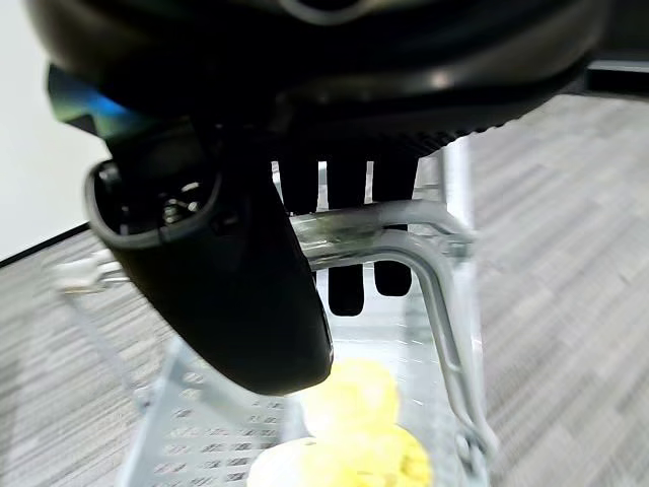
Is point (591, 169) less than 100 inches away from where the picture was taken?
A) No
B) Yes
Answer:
B
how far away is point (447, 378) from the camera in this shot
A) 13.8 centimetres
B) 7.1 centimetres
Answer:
A
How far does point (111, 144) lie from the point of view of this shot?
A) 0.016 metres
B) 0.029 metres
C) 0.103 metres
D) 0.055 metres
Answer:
D
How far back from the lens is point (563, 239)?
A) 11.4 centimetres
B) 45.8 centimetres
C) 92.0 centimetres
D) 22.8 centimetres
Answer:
C
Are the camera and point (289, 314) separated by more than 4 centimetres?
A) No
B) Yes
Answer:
B
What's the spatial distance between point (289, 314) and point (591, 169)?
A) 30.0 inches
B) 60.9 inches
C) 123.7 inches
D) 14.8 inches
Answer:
B
